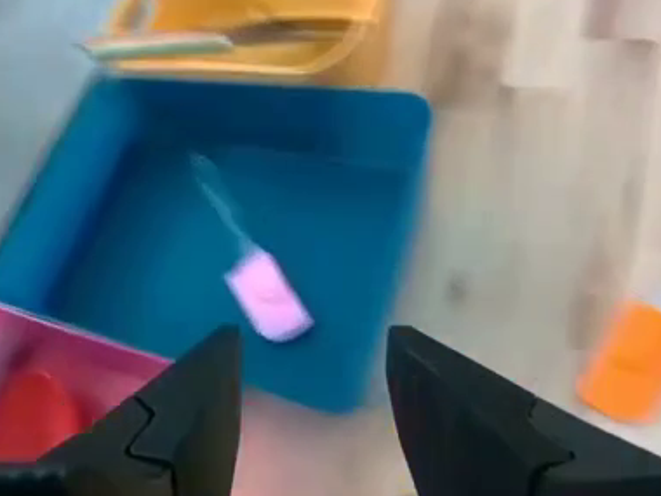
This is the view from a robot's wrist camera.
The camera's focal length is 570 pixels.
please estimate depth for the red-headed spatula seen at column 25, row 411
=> approximately 34.2 centimeters
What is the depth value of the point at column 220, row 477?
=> approximately 8.1 centimeters
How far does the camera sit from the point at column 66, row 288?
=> approximately 40.1 centimeters
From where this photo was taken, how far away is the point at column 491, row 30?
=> approximately 42.6 centimeters
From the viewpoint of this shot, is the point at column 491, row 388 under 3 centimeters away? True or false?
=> false
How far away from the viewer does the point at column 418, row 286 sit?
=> approximately 34.7 centimeters
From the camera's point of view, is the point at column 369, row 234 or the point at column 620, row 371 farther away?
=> the point at column 369, row 234
